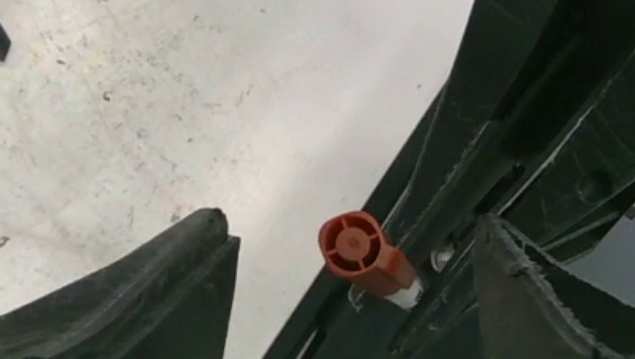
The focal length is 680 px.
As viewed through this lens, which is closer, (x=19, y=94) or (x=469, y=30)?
(x=469, y=30)

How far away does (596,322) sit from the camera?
8.3cm

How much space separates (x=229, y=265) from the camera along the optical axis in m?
0.146

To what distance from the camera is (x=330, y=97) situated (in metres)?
0.503

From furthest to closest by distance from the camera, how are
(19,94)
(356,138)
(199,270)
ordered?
(356,138) → (19,94) → (199,270)

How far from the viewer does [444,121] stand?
7.37 inches

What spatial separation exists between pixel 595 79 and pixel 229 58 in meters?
0.319

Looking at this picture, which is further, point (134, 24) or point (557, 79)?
point (134, 24)

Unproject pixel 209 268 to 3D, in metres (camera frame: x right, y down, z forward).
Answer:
(-0.020, 0.016, 0.129)

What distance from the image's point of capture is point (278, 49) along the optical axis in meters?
0.486

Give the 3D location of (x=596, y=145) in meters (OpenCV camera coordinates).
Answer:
(0.069, -0.009, 0.162)

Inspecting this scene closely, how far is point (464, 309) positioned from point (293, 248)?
0.264 meters

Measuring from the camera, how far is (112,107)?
406mm

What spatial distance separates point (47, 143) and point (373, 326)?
24.0 cm

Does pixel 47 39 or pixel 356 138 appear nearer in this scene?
pixel 47 39

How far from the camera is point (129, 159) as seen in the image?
40.6 centimetres

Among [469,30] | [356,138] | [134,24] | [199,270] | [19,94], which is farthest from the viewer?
[356,138]

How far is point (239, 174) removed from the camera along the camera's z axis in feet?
1.456

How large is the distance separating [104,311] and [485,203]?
0.131 m

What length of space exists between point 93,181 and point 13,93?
0.206 ft

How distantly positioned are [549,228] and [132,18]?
1.072 feet

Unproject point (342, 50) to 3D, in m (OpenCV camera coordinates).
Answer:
(0.020, -0.100, 0.521)

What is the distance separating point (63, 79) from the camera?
1.294 ft
